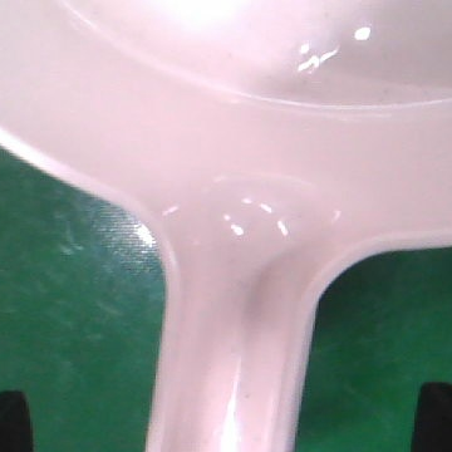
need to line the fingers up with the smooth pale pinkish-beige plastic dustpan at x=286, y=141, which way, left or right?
right
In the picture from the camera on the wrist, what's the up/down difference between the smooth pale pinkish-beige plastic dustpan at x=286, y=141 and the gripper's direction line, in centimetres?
up: 4.8
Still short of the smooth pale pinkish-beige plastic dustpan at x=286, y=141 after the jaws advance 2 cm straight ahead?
Yes.
